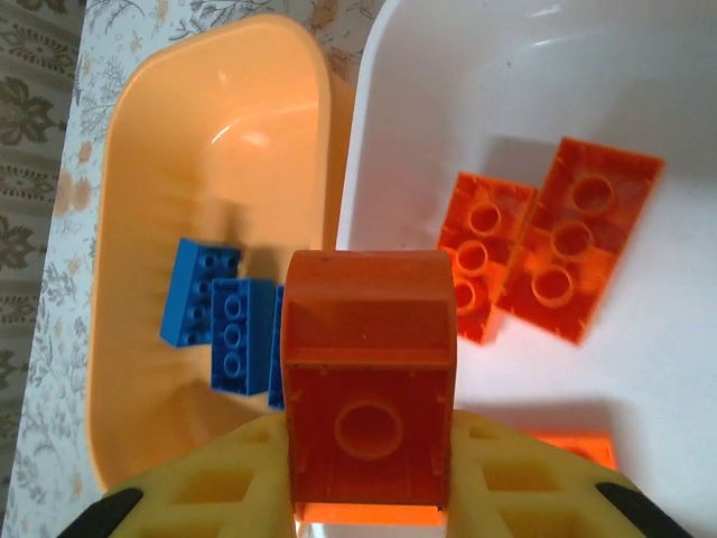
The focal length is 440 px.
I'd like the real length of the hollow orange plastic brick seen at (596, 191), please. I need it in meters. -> Around 0.062 m.
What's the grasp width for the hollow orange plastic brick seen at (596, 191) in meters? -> Around 0.030 m.
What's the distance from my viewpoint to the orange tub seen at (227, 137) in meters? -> Around 0.281 m.
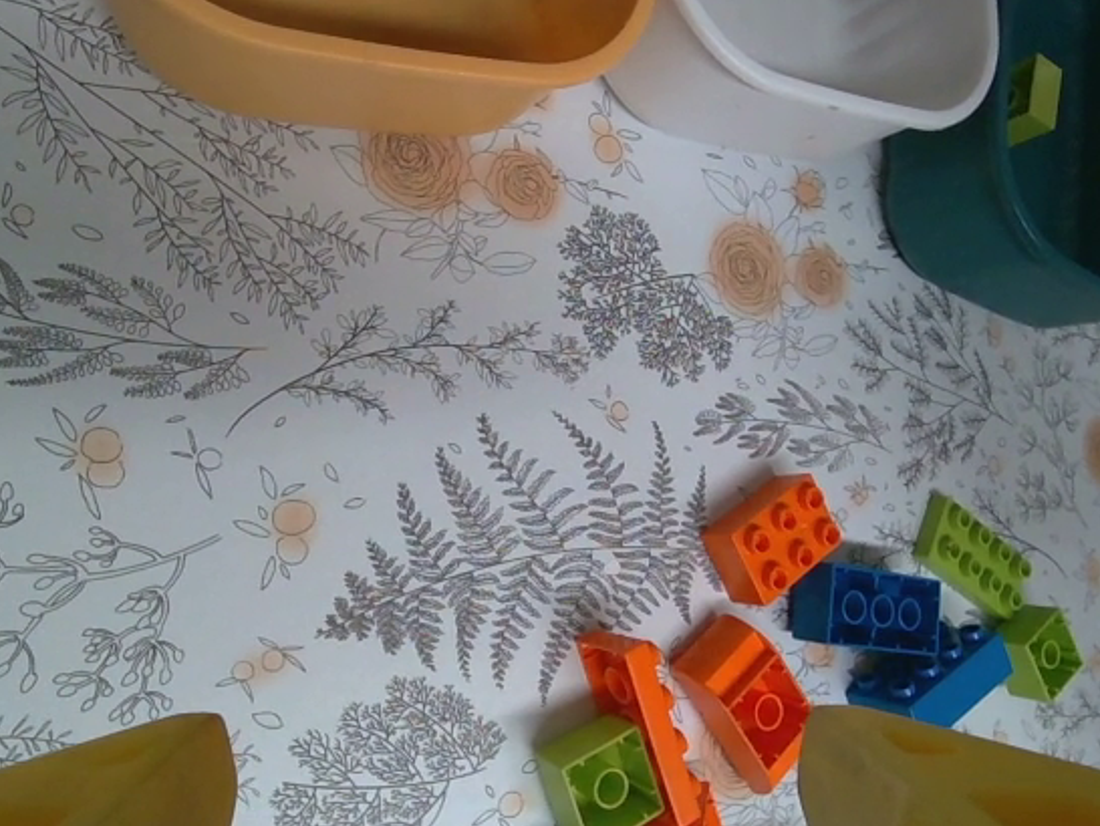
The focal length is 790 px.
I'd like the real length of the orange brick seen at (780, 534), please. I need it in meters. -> Around 0.050 m.
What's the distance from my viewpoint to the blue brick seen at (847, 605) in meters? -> Around 0.318 m.
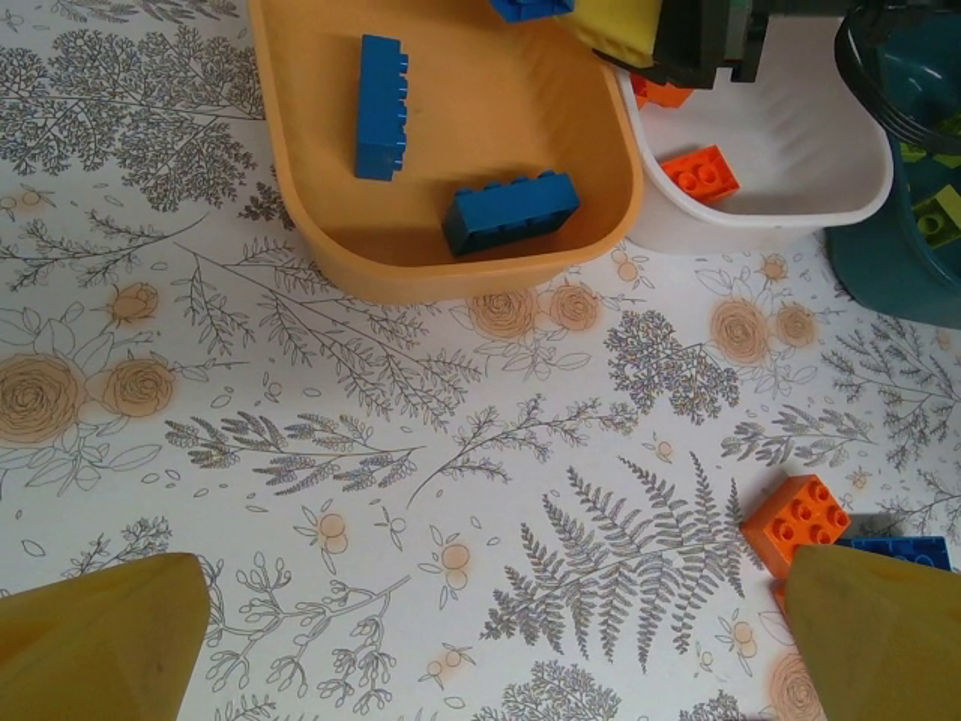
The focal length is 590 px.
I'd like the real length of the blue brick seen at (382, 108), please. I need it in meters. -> Around 0.070 m.
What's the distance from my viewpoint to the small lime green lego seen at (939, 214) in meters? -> Around 0.380 m.
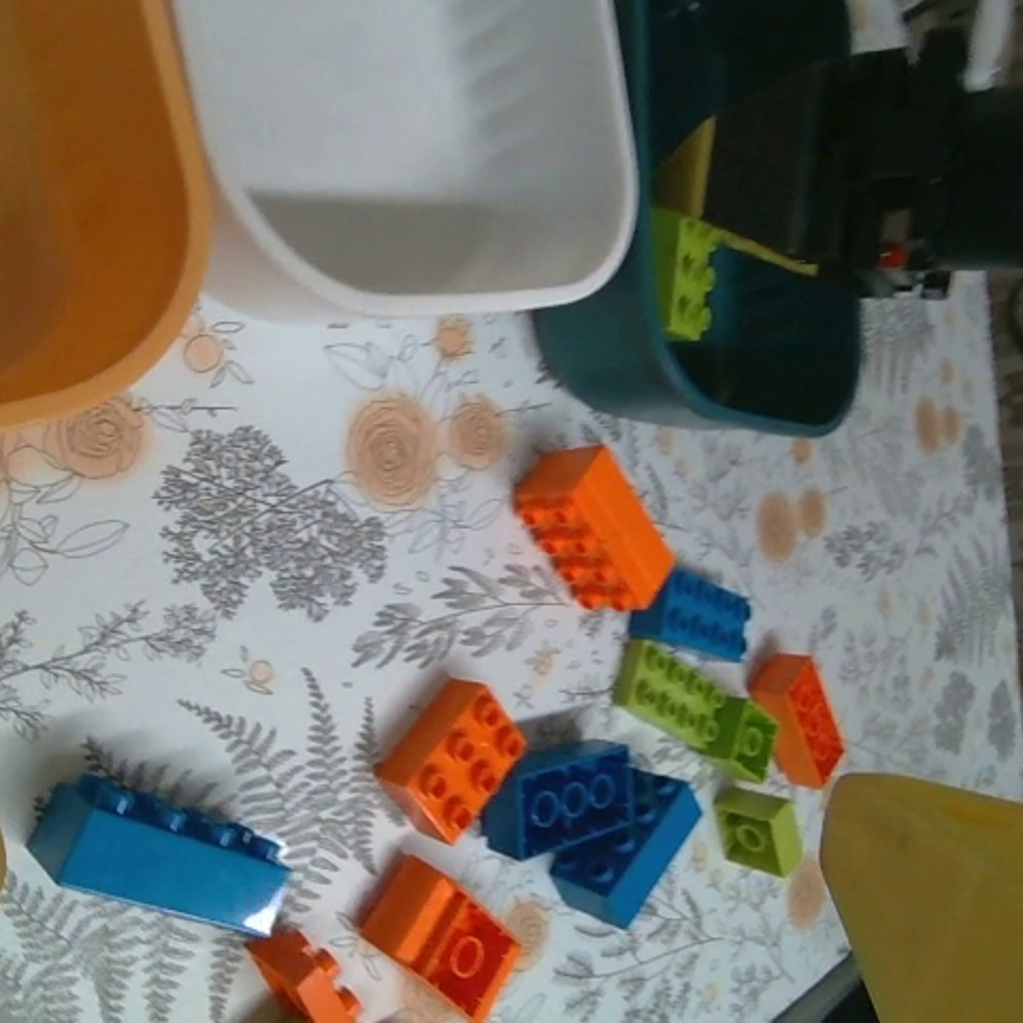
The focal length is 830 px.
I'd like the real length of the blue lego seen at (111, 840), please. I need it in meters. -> Around 0.069 m.
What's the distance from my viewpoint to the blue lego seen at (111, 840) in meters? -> Around 0.205 m.
